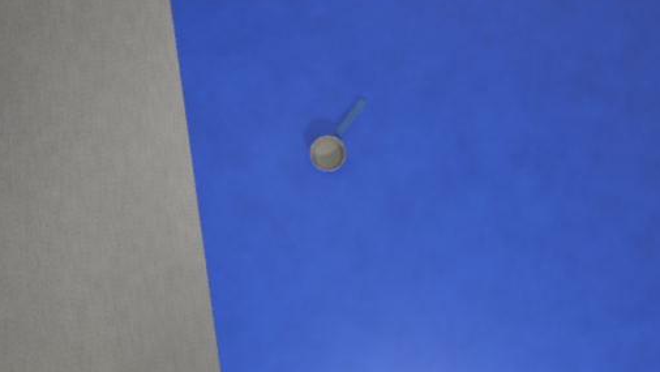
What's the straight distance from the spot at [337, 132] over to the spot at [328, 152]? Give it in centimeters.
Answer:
4.4 cm
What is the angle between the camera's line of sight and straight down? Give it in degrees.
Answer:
3 degrees
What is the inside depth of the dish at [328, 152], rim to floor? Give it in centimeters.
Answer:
2.6 cm
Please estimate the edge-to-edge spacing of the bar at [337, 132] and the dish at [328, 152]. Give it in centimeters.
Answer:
1.1 cm
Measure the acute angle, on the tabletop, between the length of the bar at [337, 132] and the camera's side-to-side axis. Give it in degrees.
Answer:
52 degrees
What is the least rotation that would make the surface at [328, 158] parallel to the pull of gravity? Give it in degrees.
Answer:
89 degrees
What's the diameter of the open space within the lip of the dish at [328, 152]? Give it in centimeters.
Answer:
6.8 cm
